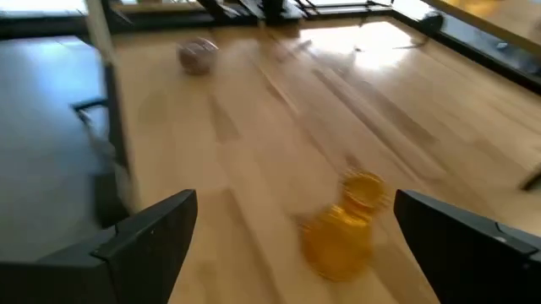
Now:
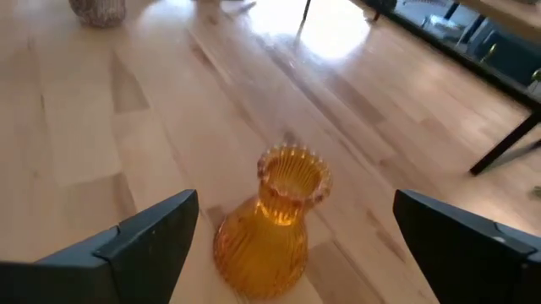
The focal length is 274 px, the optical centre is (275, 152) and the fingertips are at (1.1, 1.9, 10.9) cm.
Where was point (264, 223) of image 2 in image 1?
[342, 224]
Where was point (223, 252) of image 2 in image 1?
[310, 245]
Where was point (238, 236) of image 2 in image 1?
[322, 233]
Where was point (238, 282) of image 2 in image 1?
[321, 267]
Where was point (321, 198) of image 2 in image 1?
[380, 208]
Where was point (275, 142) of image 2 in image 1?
[339, 163]
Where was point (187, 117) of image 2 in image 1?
[268, 144]
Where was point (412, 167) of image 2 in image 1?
[462, 185]
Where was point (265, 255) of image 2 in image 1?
[342, 247]
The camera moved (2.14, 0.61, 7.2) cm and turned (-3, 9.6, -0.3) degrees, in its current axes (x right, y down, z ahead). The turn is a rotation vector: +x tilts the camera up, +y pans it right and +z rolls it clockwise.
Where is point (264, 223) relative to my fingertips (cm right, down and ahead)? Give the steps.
Same point in image 1: (342, 224)
Lens distortion: small
Without the rotation = (342, 224) rotated by (3, -9.6, 0.3) degrees = (294, 207)
Parallax in x = 294 − 264 = 30 px
Pixels from centre = 294 − 275 = 19 px
Depth = (focal length × move right − pixels from centre × move ahead) / parallax = (274 × 2.14 − 19 × 7.2) / 30 = (586.36 − 136.8) / 30 = 449.56 / 30 = 15.0 cm
Right of the camera = (x − centre x) × depth / focal length = (264 − 275) × 15.0 / 274 = -0.6 cm
Down from the camera = (y − centre y) × depth / focal length = (223 − 152) × 15.0 / 274 = 3.9 cm
From the fingertips = (right, down, depth) − fingertips = (-0.6, 3.9, 15.0) − (1.1, 1.9, 10.9) = (-1.7, 2.0, 4.1) cm
Between the fingers? no
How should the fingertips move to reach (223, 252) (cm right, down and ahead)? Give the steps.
Same point in image 1: (310, 245)
Lens distortion: small
Without the rotation = (310, 245) rotated by (3, -9.6, 0.3) degrees = (263, 229)
Parallax in x = 263 − 223 = 40 px
Pixels from centre = 263 − 275 = -12 px
Depth = (focal length × move right − pixels from centre × move ahead) / parallax = (274 × 2.14 − (-12) × 7.2) / 40 = (586.36 − (-86.4)) / 40 = 672.76 / 40 = 16.8 cm
Right of the camera = (x − centre x) × depth / focal length = (223 − 275) × 16.8 / 274 = -3.2 cm
Down from the camera = (y − centre y) × depth / focal length = (252 − 152) × 16.8 / 274 = 6.1 cm
From the fingertips = (right, down, depth) − fingertips = (-3.2, 6.1, 16.8) − (1.1, 1.9, 10.9) = (-4.3, 4.2, 5.9) cm
Between the fingers? no
